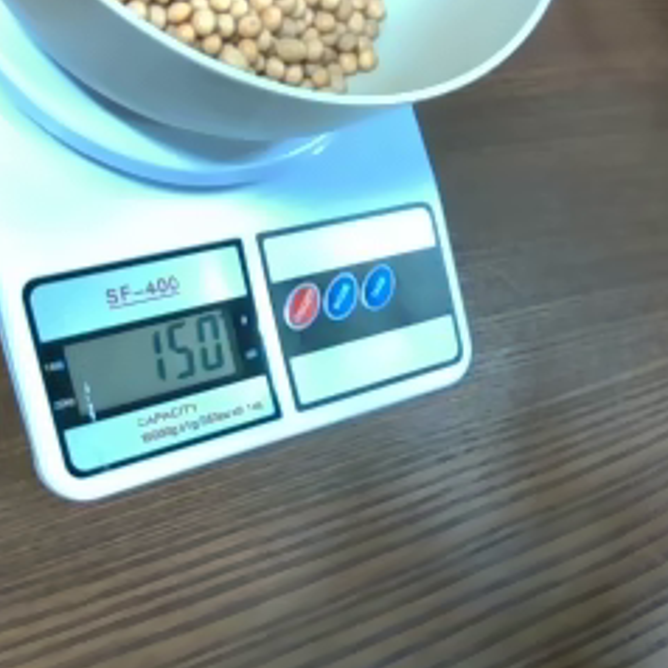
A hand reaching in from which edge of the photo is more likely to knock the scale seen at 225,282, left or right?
left

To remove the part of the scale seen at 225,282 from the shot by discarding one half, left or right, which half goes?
left

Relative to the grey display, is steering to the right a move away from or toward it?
away from

